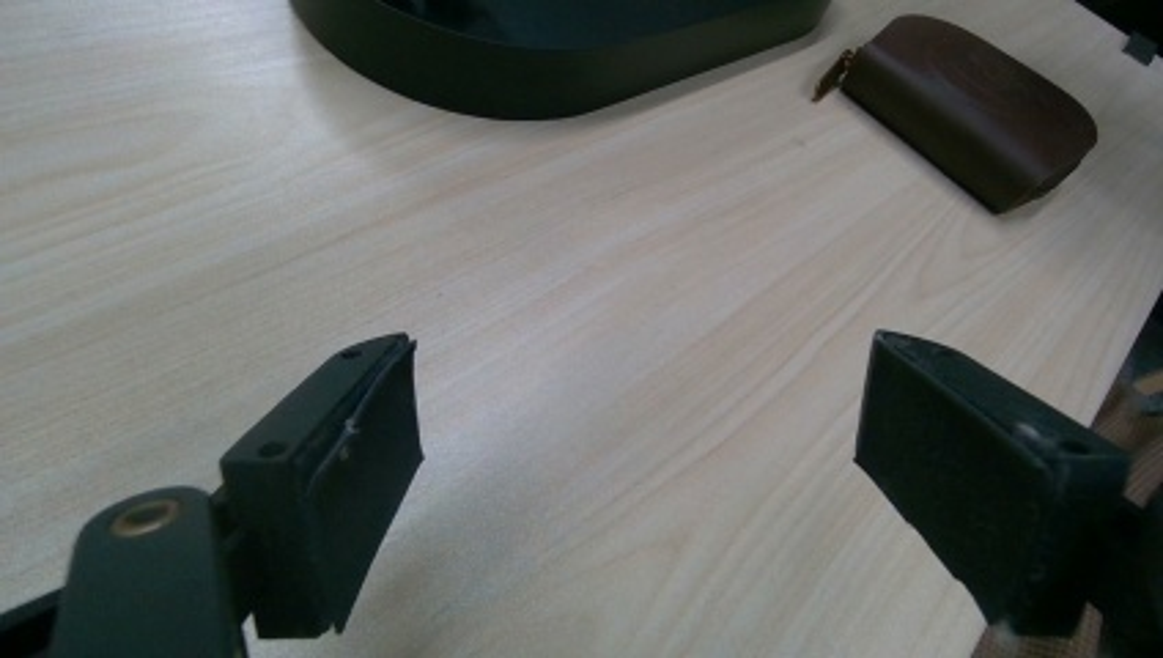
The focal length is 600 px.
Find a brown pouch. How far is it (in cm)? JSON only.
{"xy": [1002, 130], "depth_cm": 25.1}
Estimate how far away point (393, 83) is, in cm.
20.0
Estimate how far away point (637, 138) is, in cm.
22.5
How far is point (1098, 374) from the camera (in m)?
0.222
